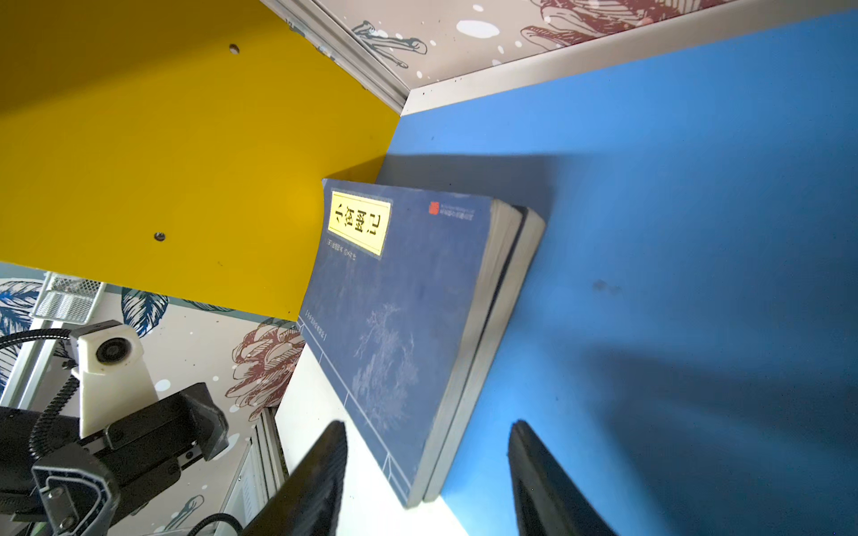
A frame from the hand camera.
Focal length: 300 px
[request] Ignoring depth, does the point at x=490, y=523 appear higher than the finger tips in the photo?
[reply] no
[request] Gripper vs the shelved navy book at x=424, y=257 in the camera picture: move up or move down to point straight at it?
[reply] up
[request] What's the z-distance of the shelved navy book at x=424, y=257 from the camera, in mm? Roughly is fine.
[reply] 147
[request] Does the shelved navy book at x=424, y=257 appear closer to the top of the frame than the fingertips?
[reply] yes
